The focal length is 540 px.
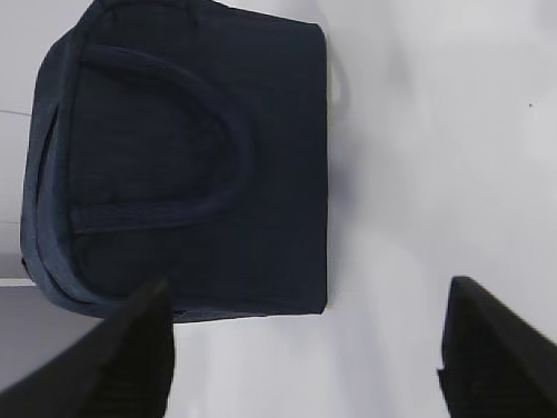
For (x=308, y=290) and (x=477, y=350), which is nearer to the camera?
(x=477, y=350)

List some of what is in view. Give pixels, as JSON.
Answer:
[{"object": "bag", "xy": [179, 155]}]

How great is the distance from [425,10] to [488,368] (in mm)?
308

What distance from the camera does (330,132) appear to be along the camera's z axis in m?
0.429

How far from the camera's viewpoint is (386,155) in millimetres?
371

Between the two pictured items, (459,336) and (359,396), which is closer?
(459,336)

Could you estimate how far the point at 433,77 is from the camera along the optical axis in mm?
339

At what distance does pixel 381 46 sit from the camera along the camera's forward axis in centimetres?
38.4

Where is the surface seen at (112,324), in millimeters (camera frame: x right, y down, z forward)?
(-29, 20, 98)

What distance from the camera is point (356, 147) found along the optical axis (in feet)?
1.312

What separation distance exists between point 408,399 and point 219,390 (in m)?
0.281

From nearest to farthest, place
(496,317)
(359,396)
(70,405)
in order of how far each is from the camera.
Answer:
1. (70,405)
2. (496,317)
3. (359,396)

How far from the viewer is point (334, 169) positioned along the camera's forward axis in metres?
0.423

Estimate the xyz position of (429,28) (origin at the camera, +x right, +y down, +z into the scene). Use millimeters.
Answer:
(97, -116, 345)

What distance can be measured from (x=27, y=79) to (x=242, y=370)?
61.8cm

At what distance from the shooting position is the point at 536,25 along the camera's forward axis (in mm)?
278

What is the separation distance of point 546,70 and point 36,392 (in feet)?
0.899

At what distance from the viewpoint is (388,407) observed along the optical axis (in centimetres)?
34.8
